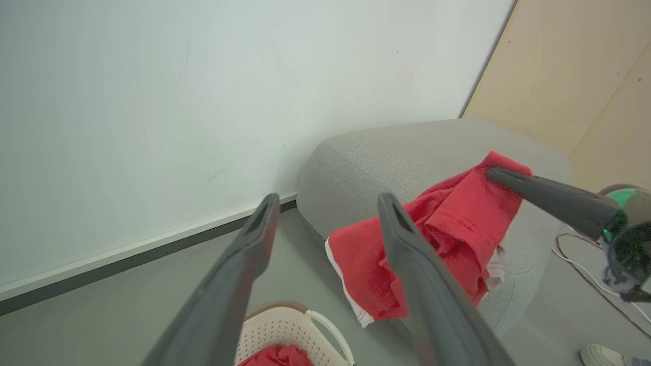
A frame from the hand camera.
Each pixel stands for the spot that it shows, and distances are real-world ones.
need distance pixel (590, 124) to pixel (249, 181)
Roughly is fine.

1477 mm

What distance is pixel (504, 74) from the camera at? Roughly is fine.

1250 mm

camera to pixel (331, 100) distance pls
Roughly is fine.

732 mm

depth from camera for pixel (323, 15)
Roughly is fine.

570 mm

How far does pixel (296, 138) sit from pixel (504, 74)? Roughly is fine.

1242 mm

Tell me which of pixel (249, 181) and pixel (590, 124) sits nearer to the lens.

pixel (249, 181)

Work out how far pixel (248, 183) is from the camera's viewpoint. Roughly is fine.

682 mm

Distance of pixel (323, 15) relative to pixel (331, 100)? Roughly is fine.

219 mm

